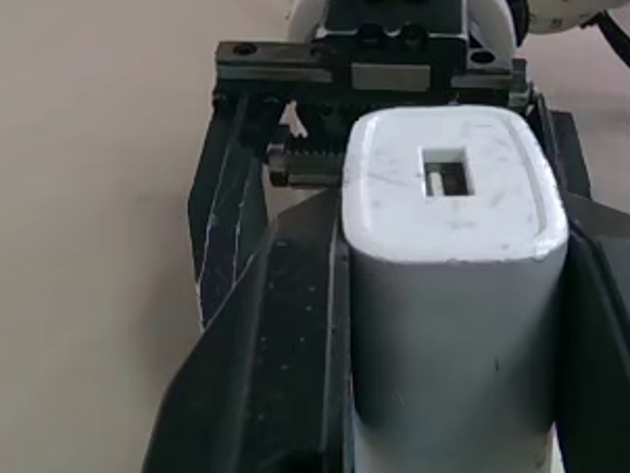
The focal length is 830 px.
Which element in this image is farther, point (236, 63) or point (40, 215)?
point (40, 215)

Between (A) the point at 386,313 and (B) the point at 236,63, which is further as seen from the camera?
(B) the point at 236,63

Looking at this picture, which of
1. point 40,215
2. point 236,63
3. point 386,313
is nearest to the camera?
point 386,313

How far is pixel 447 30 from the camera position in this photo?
184 mm

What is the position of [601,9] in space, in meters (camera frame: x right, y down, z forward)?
(0.102, -0.081, 0.281)

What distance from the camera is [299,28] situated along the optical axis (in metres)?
0.21

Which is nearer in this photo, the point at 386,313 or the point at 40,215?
the point at 386,313

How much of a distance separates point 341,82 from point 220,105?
2.9cm

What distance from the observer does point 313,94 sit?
19.4cm

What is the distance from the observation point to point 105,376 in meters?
0.19

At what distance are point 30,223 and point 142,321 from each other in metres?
0.06

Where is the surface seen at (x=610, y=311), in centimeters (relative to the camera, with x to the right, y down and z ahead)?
(2.5, 0.6, 7.0)

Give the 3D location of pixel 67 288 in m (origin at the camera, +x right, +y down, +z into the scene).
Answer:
(-0.064, 0.013, 0.220)

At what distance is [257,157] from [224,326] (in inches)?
4.85

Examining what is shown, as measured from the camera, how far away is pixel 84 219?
249mm

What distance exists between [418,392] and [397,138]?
0.03 metres

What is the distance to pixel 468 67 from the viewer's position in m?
0.19

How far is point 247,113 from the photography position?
192 millimetres

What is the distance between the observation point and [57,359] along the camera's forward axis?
197mm

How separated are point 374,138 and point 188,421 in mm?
45

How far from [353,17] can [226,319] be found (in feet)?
0.43

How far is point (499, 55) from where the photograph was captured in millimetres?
202

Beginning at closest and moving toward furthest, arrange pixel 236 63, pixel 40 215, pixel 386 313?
pixel 386 313 → pixel 236 63 → pixel 40 215
